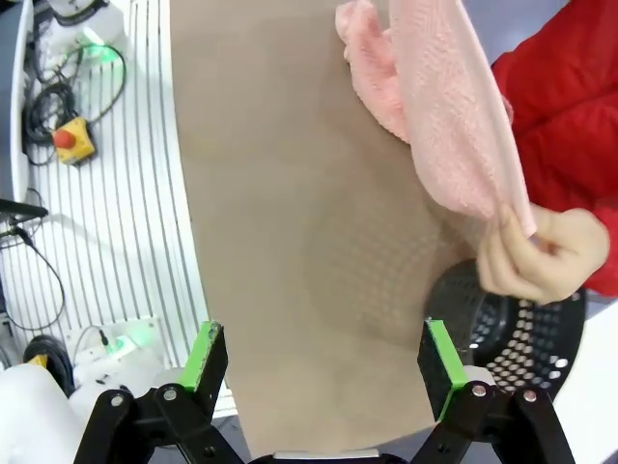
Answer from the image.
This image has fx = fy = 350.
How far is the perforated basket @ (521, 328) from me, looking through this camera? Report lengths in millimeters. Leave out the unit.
548
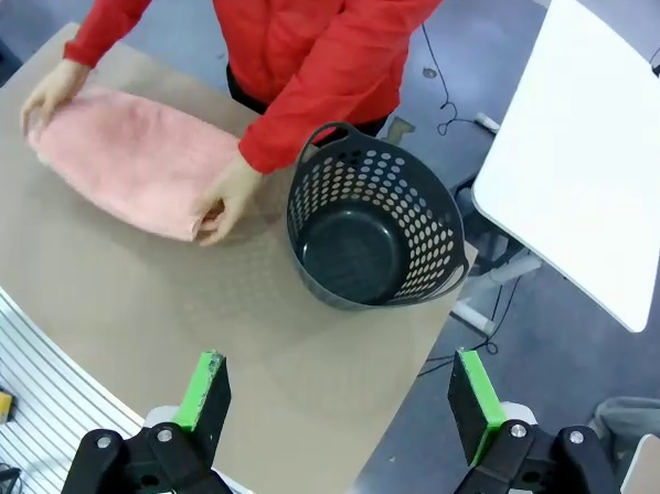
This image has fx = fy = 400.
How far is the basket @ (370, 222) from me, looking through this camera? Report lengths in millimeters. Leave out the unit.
727
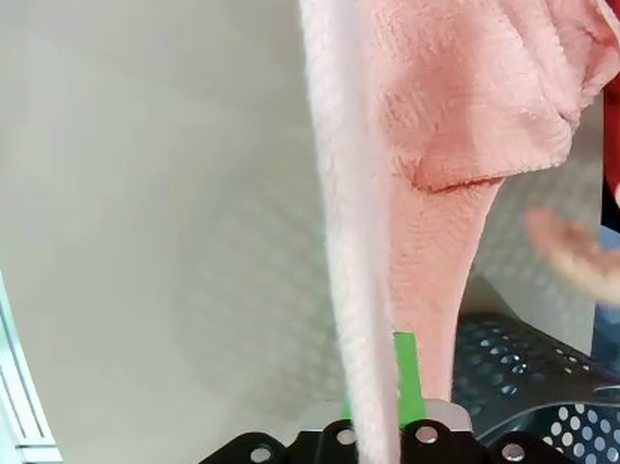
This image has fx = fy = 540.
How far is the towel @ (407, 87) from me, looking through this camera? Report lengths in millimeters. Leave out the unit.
396
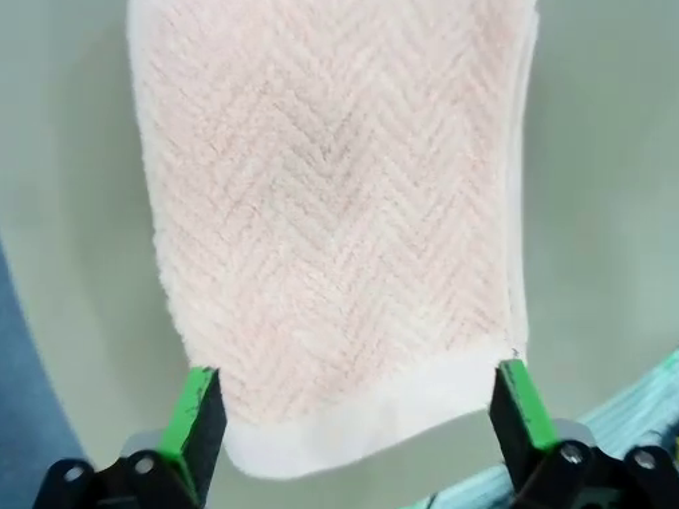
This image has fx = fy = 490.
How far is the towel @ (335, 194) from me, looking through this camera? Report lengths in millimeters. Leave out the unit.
235
